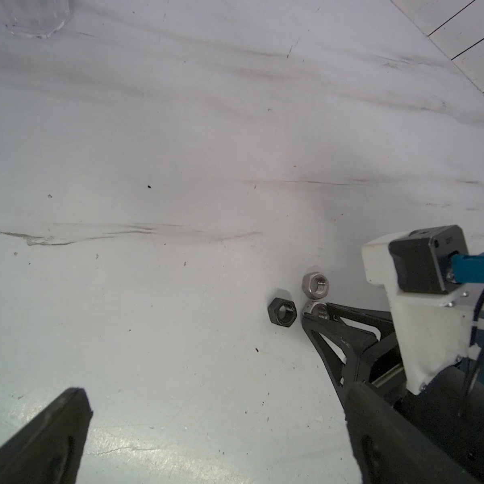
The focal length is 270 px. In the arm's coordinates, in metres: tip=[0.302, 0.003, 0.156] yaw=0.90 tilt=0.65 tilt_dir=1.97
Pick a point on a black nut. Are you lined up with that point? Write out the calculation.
Black nut: pixel (282, 311)
Spot straight below the gripper: (148, 322)
Offset right in the image ≈ 0.128 m
Offset up in the image ≈ 0.003 m
Image right, in the arm's axes = (cos(yaw), sin(yaw)) = (cos(0.90), sin(0.90)) = (0.622, 0.783)
Image up, in the arm's axes = (-sin(yaw), cos(yaw)) = (-0.783, 0.622)
Move = offset right × image right + offset up × image up = 0.128 × (0.622, 0.783) + 0.003 × (-0.783, 0.622) = (0.077, 0.102) m
Goal = tip + move = (0.302, 0.003) + (0.077, 0.102) = (0.379, 0.105) m
Distance to move = √(0.077² + 0.102²) = 0.128 m
Lined up (within 0.02 m)? 0.128 ≥ 0.02, so no
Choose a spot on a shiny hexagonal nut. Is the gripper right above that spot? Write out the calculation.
Shiny hexagonal nut: pixel (314, 281)
Spot straight below the gripper: (148, 322)
Offset right in the image ≈ 0.165 m
Offset up in the image ≈ 0.030 m
Image right, in the arm's axes = (cos(yaw), sin(yaw)) = (cos(0.90), sin(0.90)) = (0.622, 0.783)
Image up, in the arm's axes = (-sin(yaw), cos(yaw)) = (-0.783, 0.622)
Move = offset right × image right + offset up × image up = 0.165 × (0.622, 0.783) + 0.030 × (-0.783, 0.622) = (0.079, 0.148) m
Goal = tip + move = (0.302, 0.003) + (0.079, 0.148) = (0.381, 0.151) m
Distance to move = √(0.079² + 0.148²) = 0.168 m
Lined up (within 0.02 m)? 0.168 ≥ 0.02, so no
